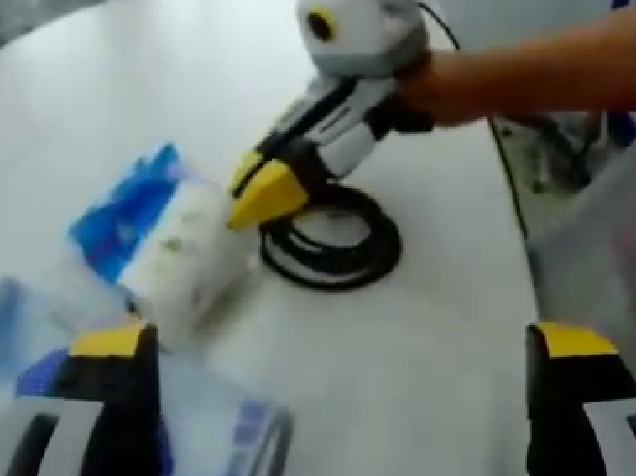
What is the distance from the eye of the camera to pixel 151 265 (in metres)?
0.186

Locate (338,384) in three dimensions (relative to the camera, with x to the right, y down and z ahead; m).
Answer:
(0.011, 0.092, 0.208)

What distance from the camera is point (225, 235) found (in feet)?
0.686

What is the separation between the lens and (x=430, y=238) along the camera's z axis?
0.299 metres

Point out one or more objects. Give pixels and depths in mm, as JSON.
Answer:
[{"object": "glossy white table", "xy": [427, 372], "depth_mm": 216}]

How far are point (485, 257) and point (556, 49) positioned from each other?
185 mm

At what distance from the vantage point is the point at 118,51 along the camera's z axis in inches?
21.33

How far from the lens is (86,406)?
0.525 feet

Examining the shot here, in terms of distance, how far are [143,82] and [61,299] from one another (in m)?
0.375

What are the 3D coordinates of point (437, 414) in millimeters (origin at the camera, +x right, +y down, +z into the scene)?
(71, 114, 196)

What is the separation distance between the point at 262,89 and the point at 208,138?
14.0 centimetres

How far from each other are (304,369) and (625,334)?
9.35 inches

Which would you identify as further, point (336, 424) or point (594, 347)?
point (336, 424)

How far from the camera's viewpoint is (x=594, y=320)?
21.5 centimetres

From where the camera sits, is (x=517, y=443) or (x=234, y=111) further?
(x=234, y=111)

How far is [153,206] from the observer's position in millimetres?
269

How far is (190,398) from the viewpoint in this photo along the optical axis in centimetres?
18.6

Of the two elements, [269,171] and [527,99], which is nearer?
[269,171]
